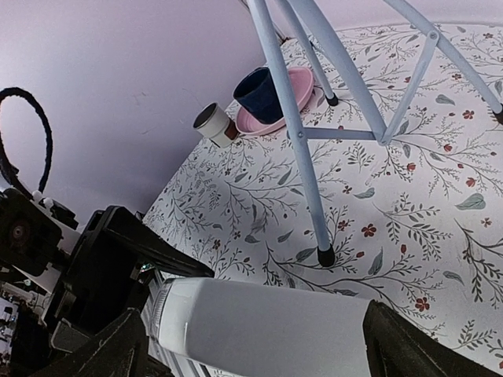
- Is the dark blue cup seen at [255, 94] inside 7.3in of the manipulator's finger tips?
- no
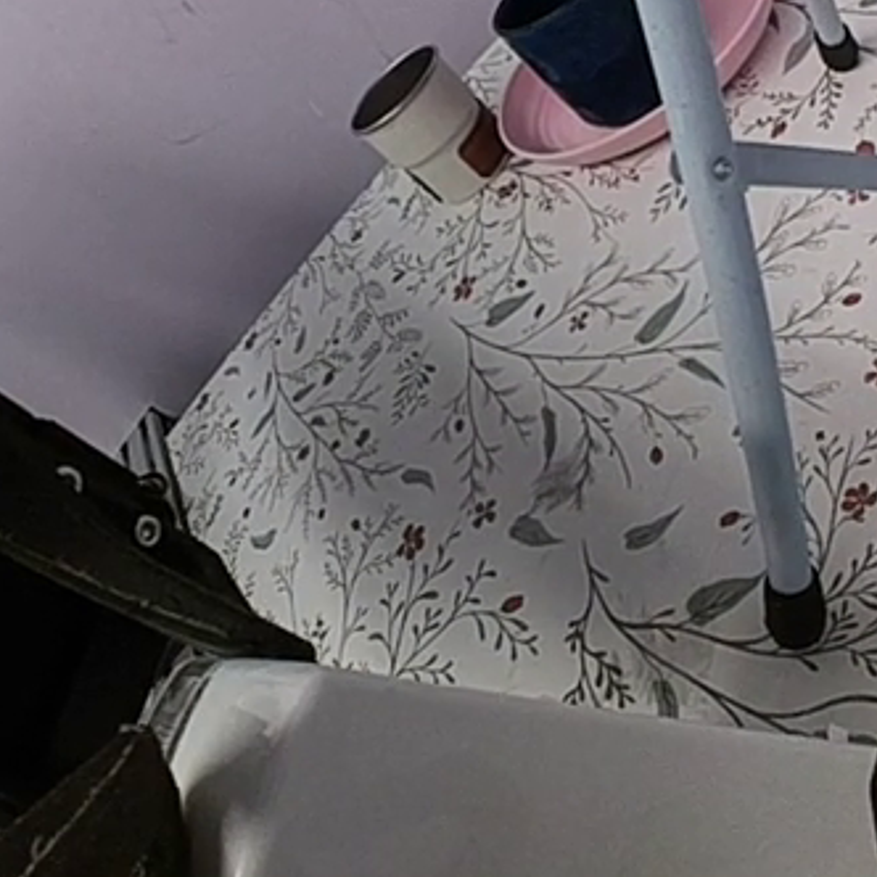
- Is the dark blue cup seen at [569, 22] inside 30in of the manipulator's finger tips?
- yes
